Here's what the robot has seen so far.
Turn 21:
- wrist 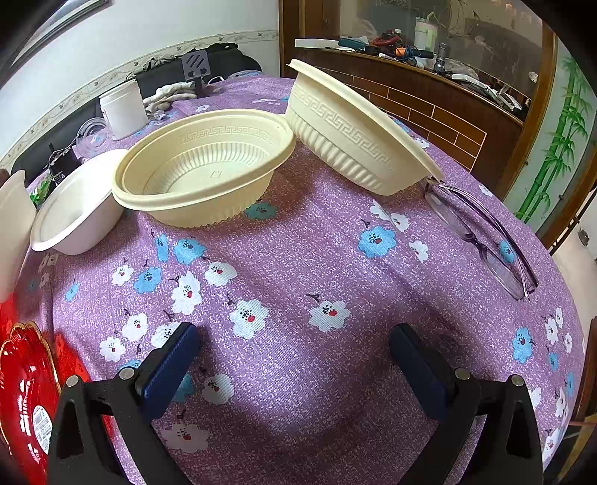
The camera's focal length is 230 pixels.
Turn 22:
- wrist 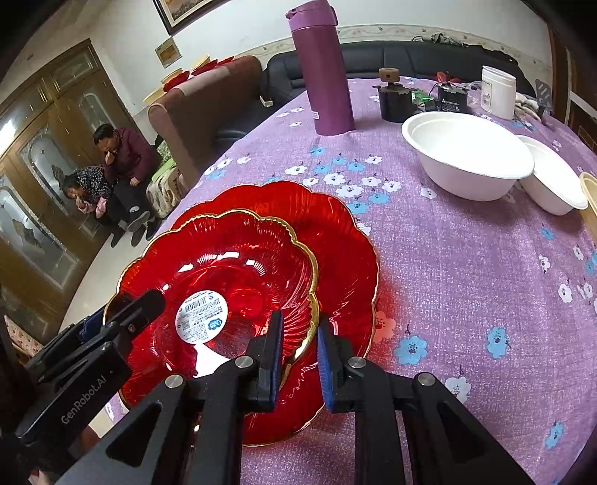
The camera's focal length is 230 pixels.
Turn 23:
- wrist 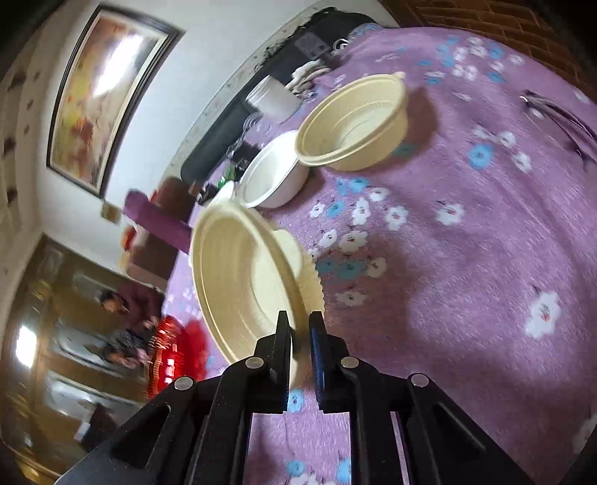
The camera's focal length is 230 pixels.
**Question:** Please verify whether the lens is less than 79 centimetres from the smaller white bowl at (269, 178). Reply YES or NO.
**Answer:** YES

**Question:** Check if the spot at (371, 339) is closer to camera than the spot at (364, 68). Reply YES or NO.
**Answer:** YES

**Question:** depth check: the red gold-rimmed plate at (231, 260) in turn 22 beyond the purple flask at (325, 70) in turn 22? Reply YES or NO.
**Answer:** NO

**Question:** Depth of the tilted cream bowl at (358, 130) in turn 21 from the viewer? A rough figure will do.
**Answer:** 11 centimetres from the camera.

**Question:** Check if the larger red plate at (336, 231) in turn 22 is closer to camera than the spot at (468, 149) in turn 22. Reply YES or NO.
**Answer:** YES

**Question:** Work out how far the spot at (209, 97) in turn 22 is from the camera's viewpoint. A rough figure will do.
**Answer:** About 106 centimetres from the camera.

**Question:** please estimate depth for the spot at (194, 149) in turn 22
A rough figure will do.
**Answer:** Close to 114 centimetres.

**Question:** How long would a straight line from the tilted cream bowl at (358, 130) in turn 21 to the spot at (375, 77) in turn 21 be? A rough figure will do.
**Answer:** It's about 90 centimetres.

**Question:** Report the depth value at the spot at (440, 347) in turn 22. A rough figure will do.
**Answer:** 12 centimetres, roughly.

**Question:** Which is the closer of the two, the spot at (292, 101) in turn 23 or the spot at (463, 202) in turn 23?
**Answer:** Pretty sure it's the spot at (463, 202) in turn 23.

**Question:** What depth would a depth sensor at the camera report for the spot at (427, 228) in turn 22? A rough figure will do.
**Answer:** Looks like 18 centimetres.

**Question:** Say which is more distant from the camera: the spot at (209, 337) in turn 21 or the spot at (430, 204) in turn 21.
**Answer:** The spot at (430, 204) in turn 21 sits farther back.

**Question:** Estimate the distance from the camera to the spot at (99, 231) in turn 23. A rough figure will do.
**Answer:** It's about 218 centimetres away.

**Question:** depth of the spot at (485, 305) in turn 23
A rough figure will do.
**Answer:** 10 centimetres, roughly.

